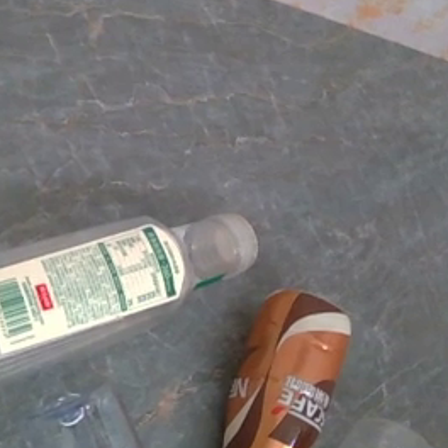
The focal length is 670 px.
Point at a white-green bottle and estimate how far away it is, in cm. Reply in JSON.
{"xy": [12, 311], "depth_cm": 30.1}
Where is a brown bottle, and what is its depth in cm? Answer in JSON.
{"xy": [284, 386], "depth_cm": 38.6}
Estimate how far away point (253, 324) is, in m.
0.43
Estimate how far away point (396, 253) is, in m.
0.56
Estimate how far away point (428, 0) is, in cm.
63.2
